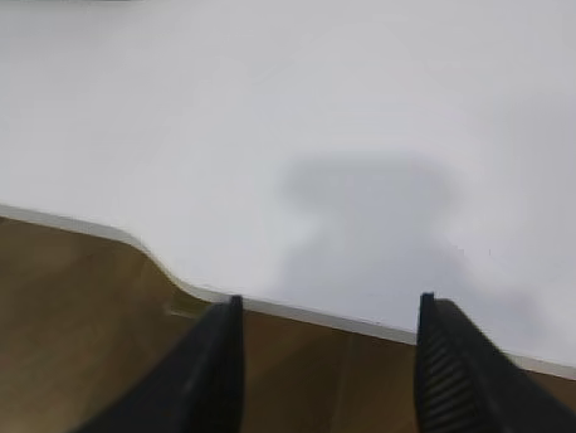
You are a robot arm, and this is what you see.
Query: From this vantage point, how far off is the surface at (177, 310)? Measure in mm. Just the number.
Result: 1215
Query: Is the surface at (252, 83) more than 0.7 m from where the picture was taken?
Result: no
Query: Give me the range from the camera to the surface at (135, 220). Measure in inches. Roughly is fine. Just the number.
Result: 14
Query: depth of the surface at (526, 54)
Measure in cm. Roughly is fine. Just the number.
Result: 42
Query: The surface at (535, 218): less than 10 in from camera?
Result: no
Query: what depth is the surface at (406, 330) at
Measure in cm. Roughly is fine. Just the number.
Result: 33
